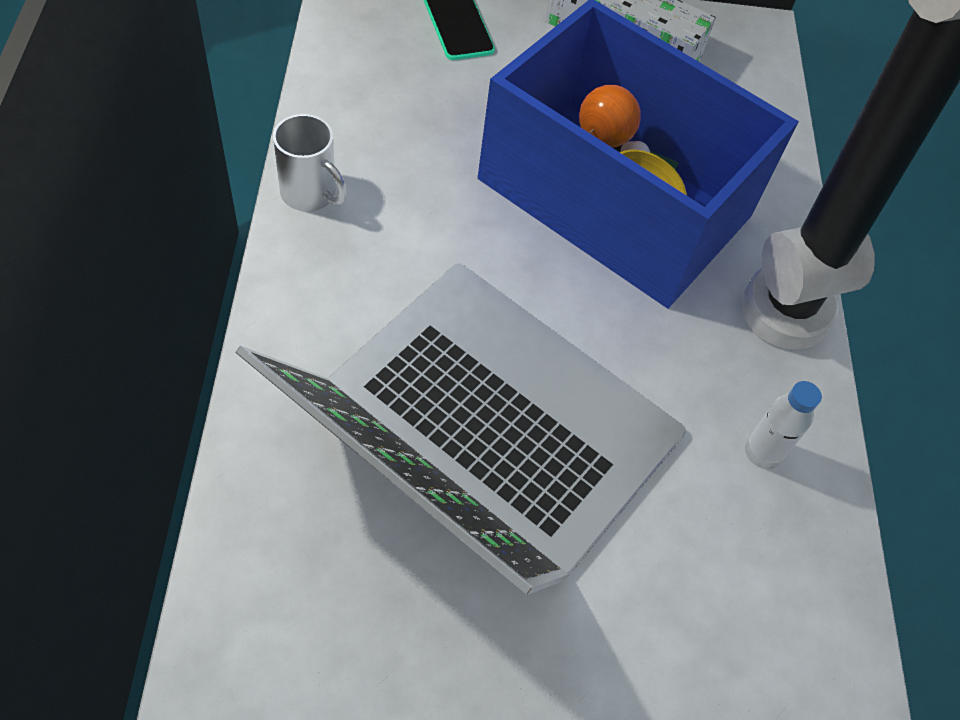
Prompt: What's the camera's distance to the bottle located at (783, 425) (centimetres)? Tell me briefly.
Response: Roughly 102.1cm from the viewpoint.

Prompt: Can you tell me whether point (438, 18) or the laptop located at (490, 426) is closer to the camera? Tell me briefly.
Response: The laptop located at (490, 426) is nearer the lens.

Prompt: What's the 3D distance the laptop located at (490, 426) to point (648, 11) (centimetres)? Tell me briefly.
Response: roughly 66.5cm

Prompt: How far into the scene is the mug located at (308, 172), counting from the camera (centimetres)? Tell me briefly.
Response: Its depth is about 117.0cm.

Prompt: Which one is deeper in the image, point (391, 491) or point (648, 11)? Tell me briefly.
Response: That's point (648, 11).

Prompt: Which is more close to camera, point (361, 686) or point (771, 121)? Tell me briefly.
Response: The nearer one is point (361, 686).

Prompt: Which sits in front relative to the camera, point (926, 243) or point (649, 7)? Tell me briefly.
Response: Should be point (649, 7).

